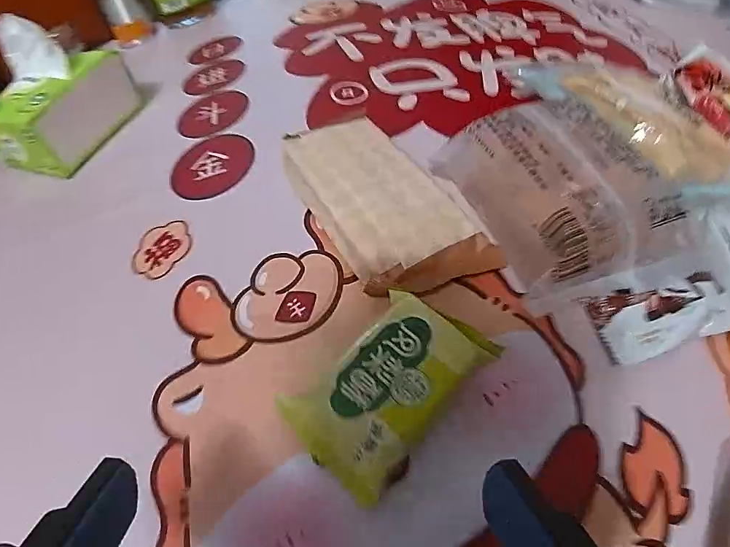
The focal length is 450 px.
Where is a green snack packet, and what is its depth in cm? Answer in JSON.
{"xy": [362, 421], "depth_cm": 14.5}
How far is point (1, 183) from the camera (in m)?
0.332
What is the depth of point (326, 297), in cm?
19.2
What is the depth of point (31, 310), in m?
0.231
